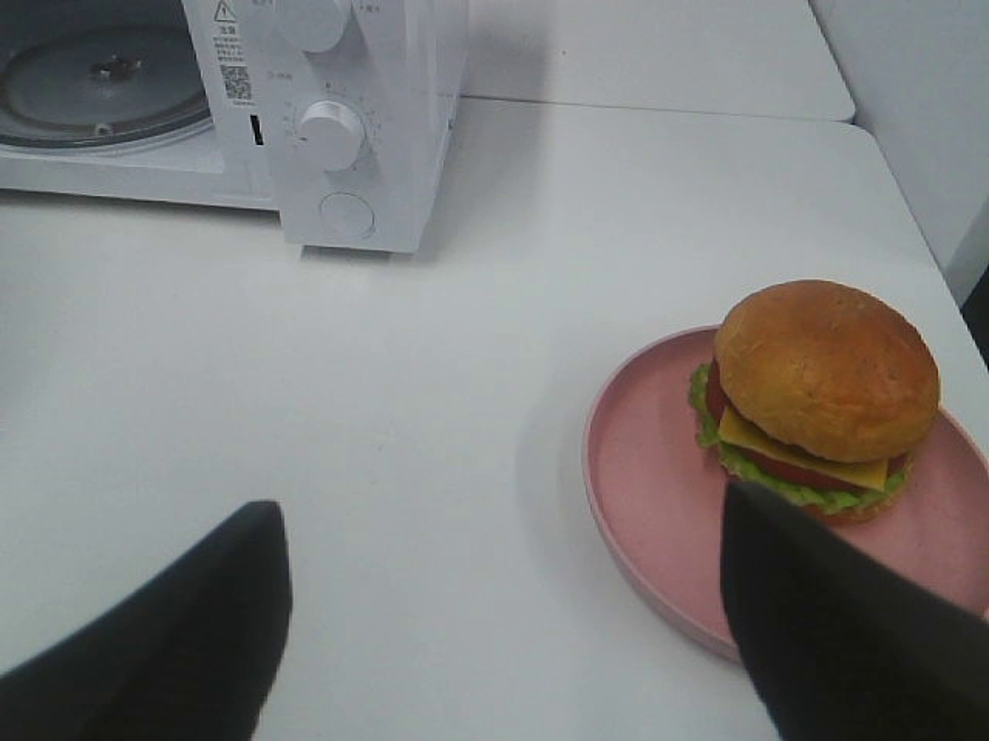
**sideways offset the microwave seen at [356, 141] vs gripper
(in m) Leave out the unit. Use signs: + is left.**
0.078

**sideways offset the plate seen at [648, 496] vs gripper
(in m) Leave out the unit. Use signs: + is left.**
-0.081

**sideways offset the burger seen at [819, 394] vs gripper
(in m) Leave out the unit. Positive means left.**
-0.148

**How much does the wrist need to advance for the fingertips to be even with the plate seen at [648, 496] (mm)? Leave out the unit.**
257

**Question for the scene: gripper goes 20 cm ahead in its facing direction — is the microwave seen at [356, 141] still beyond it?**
Yes

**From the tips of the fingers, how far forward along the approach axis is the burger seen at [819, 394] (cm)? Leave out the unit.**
22.6

